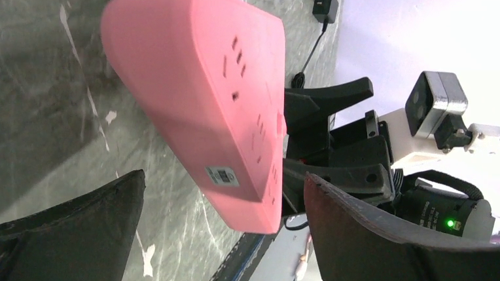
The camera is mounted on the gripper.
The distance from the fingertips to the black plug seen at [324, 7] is 38 centimeters.
